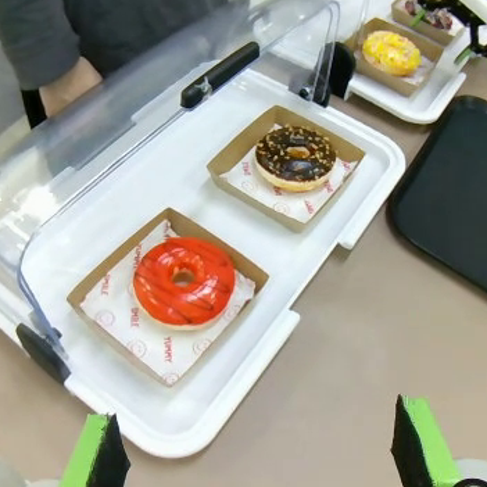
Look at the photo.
1. If someone named the wrong side of the yellow donut near [391, 52] for the chocolate donut near [293, 156] from the camera's view, which side would the error say: left or right?
Right
2. Would pushing the yellow donut near [391, 52] toward the chocolate donut near [293, 156] send it rightward in this image?
No
